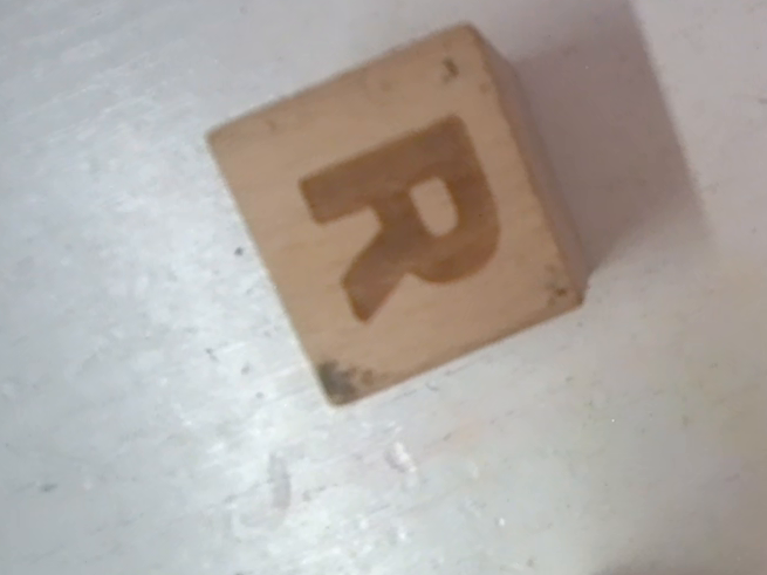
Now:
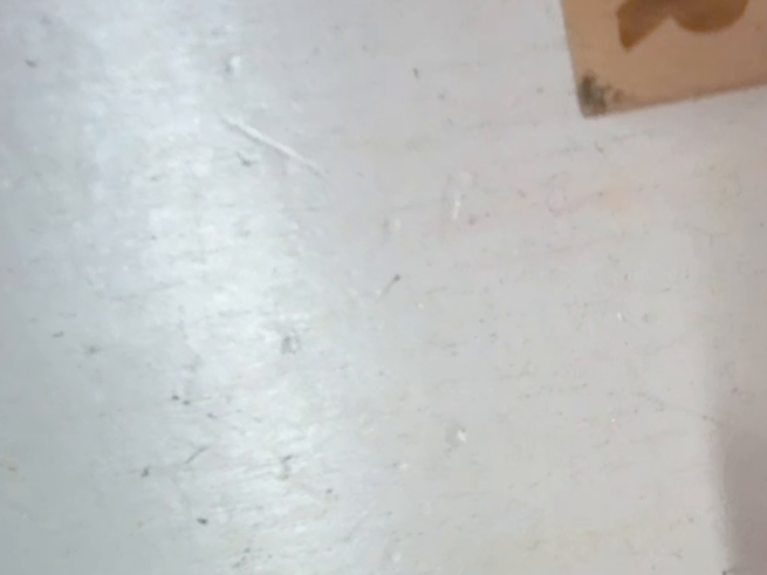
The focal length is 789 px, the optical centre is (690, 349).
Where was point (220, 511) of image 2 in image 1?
out of view
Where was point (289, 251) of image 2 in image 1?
[113, 573]
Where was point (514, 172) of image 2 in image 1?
[342, 435]
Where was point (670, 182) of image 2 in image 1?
[523, 407]
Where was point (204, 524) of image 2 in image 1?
out of view
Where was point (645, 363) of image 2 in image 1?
out of view
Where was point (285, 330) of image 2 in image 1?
out of view
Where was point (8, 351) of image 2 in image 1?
out of view
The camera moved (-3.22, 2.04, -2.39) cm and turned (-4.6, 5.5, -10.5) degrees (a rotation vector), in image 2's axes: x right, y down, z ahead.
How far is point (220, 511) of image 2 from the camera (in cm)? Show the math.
In image 1: out of view, so can't triangulate
Estimated depth ≈ 14.5 cm
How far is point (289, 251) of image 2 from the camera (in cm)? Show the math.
In image 1: (113, 573)
Lens distortion: small, but non-square pixels can throw off triangulation
Estimated depth ≈ 13.4 cm
